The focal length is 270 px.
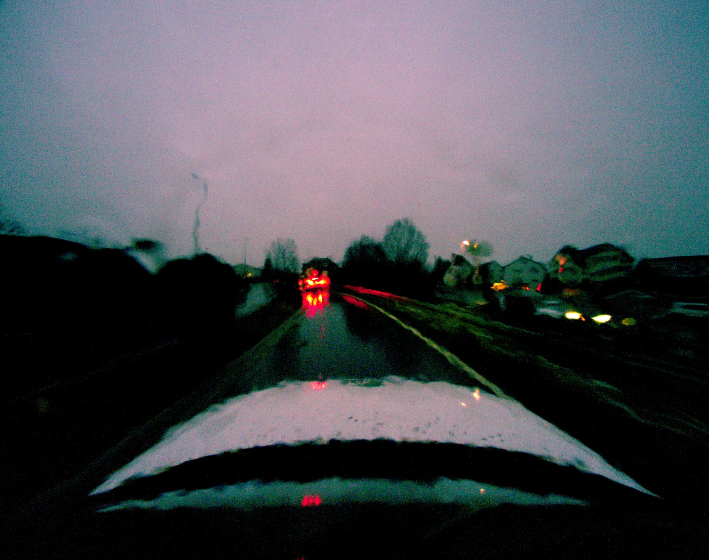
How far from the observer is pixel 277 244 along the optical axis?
1361cm

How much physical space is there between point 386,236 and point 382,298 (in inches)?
264

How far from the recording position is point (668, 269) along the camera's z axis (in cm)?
6583

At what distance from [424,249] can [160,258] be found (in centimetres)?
1924

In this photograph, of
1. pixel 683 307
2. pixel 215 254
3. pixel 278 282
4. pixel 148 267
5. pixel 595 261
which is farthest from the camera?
pixel 595 261

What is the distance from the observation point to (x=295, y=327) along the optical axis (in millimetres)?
8826

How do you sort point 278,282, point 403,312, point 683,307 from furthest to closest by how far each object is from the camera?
point 683,307 > point 278,282 > point 403,312

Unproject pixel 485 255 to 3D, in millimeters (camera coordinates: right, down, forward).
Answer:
(3306, -583, 6937)

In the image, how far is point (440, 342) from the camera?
652cm

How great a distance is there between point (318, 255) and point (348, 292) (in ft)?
117

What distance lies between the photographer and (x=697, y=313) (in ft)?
64.2

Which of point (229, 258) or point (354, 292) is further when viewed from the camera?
point (354, 292)

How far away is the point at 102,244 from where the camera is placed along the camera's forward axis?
12.8 metres

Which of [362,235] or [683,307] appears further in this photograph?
[362,235]

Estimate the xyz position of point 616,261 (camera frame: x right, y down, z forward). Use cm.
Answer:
(6975, -457, 7211)

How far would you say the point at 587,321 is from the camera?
16.6 m

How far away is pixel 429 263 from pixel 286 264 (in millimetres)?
13575

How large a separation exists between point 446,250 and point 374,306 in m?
8.23

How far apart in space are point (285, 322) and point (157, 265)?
41.6 ft

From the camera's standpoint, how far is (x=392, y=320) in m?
10.2

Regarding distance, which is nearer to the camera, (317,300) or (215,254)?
(215,254)

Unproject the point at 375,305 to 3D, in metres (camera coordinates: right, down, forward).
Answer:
(0.88, 1.49, 14.59)

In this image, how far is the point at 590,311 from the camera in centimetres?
1824
